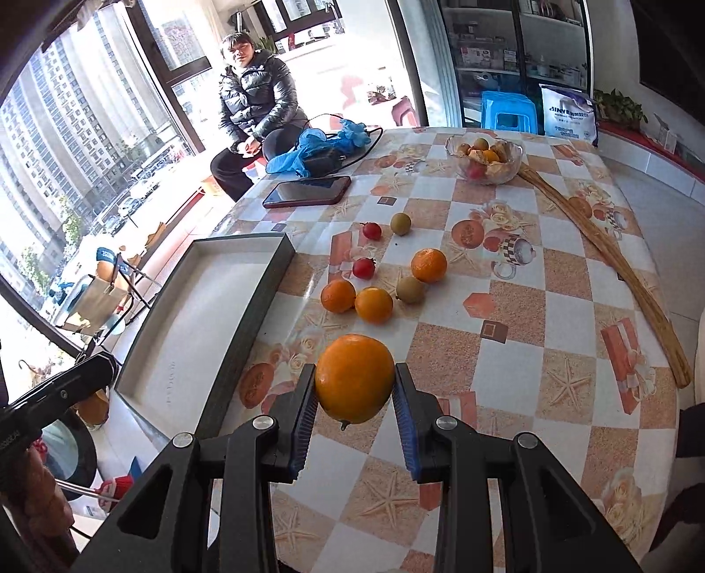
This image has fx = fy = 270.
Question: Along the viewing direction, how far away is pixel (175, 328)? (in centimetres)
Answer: 34.3 cm

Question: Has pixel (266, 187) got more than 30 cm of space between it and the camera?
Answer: yes

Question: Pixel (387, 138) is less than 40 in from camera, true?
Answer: yes

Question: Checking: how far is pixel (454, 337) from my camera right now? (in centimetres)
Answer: 23.8 cm

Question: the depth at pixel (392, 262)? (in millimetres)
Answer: 310 mm

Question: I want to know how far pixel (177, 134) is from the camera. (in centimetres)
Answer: 152.5 cm

